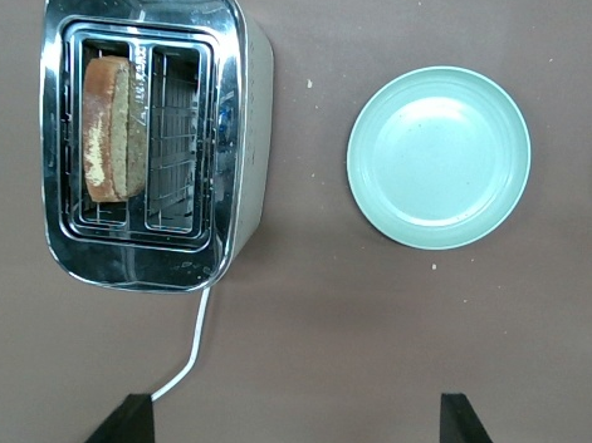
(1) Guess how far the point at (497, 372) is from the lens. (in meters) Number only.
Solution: 0.589
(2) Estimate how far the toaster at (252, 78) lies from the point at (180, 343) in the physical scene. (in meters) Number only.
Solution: 0.360
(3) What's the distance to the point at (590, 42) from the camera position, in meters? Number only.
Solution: 0.503
